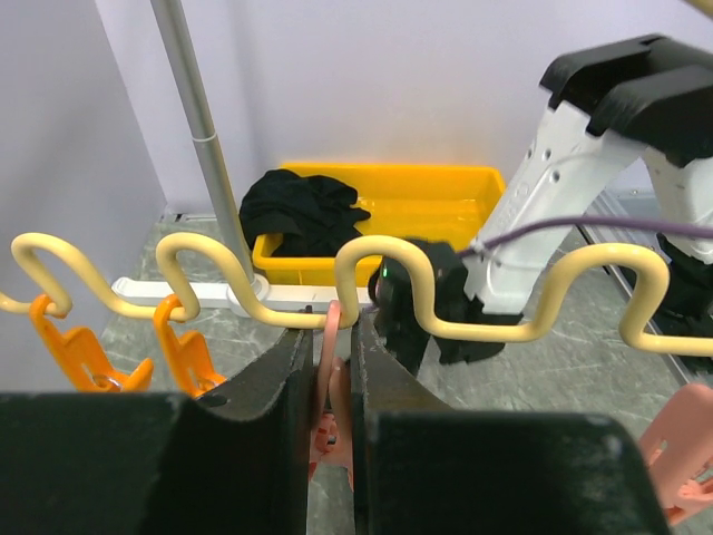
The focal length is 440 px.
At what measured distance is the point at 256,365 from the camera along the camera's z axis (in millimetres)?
96

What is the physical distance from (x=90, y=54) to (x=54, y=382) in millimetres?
415

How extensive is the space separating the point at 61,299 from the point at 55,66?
49.9 cm

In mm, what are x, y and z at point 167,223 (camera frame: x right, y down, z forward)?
(-318, -80, 737)

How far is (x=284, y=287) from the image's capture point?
595 millimetres

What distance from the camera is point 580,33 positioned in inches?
24.36

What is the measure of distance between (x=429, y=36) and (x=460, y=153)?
19.9 centimetres

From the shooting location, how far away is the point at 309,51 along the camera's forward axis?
621 mm

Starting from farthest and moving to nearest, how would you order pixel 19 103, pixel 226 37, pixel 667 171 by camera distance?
pixel 226 37 → pixel 19 103 → pixel 667 171

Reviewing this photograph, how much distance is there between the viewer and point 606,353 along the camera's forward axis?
1.760ft

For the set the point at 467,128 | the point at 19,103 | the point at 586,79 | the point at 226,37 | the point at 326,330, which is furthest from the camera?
the point at 467,128

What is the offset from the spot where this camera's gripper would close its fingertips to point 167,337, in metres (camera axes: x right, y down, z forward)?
(-0.055, 0.004, -0.008)

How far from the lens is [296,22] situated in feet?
1.954

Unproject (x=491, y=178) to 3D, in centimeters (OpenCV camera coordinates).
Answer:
(22.8, -15.2, 72.5)

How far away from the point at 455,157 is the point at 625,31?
11.51 inches

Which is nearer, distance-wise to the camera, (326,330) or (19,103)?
(326,330)

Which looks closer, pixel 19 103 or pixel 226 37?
pixel 19 103

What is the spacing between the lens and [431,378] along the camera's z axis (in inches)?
20.21

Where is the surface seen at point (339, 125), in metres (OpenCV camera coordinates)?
(-0.025, -0.233, 0.699)

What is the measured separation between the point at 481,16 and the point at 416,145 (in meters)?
0.207

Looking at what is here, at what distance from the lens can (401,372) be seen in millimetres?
93

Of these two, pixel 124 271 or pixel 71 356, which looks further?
pixel 124 271

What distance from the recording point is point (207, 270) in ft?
2.129

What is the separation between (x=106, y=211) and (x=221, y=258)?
57.5 centimetres

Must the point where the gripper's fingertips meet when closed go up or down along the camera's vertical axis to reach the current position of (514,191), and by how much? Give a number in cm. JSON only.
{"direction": "up", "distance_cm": 8.3}

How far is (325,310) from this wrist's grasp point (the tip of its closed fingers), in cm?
43.9

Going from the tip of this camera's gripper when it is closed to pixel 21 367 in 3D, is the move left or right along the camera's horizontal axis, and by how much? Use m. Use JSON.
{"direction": "left", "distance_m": 0.327}
